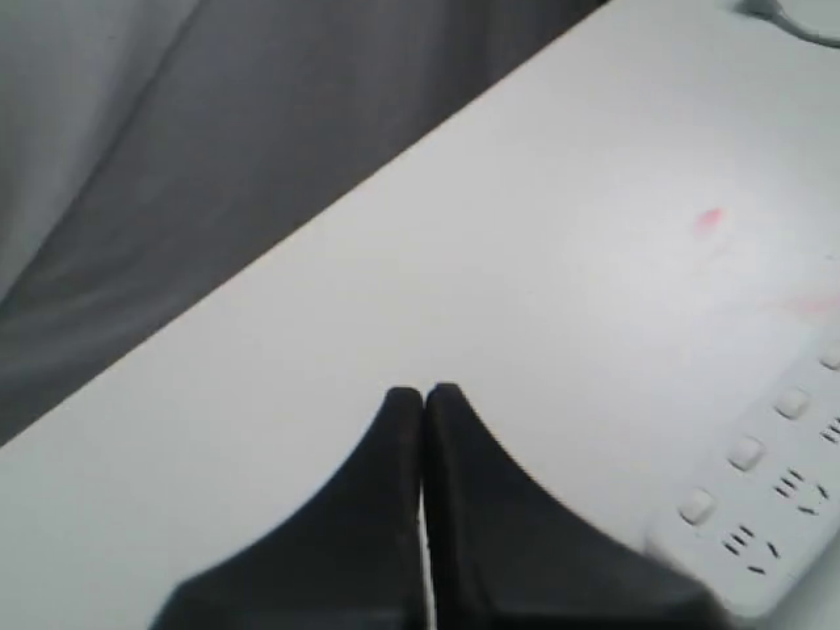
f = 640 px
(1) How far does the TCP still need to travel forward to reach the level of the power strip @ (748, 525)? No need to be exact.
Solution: 7in forward.
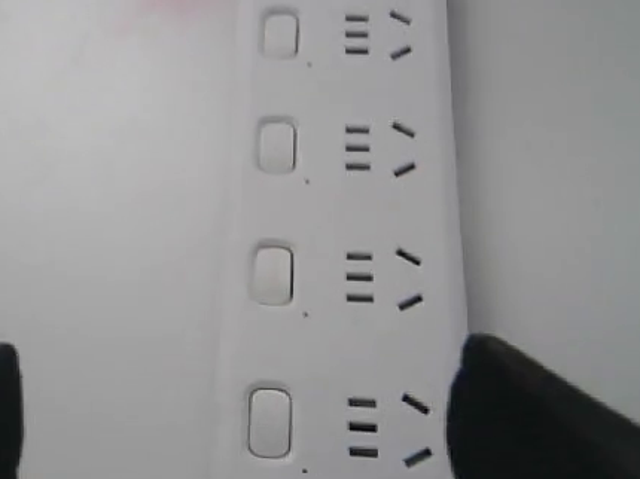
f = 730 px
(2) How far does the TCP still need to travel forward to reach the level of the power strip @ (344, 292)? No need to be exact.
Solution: 4in forward.
